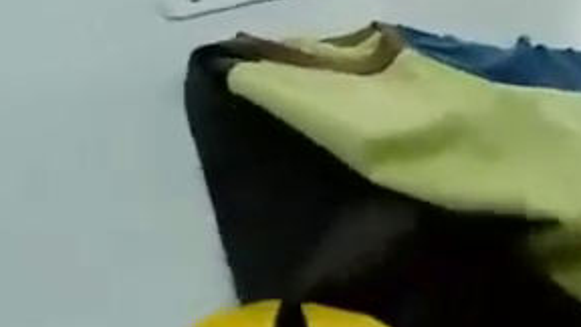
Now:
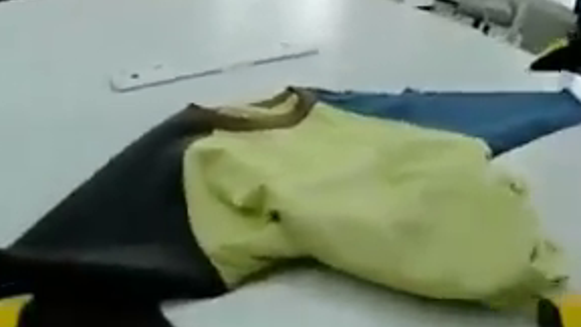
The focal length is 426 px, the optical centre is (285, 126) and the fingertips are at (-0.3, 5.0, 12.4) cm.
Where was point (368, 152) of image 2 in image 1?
[485, 114]
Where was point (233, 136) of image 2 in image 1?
[311, 78]
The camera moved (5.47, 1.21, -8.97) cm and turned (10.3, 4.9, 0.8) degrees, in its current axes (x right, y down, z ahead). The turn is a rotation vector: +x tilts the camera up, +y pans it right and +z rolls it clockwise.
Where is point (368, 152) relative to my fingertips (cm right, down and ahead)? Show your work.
Match in image 1: (485, 114)
Lens distortion: too large to triangulate
Depth by eye ≈ 35.7 cm
Right of the camera = (x - centre x) × depth / focal length = (368 - 285) × 35.7 / 426 = 7.0 cm
Down from the camera = (y - centre y) × depth / focal length = (152 - 126) × 35.7 / 426 = 2.2 cm
From the fingertips = (right, down, depth) - fingertips = (7.0, 2.2, 35.7) - (-0.3, 5.0, 12.4) = (7.3, -2.8, 23.3) cm
If I closed now, would that point be between the fingertips? no
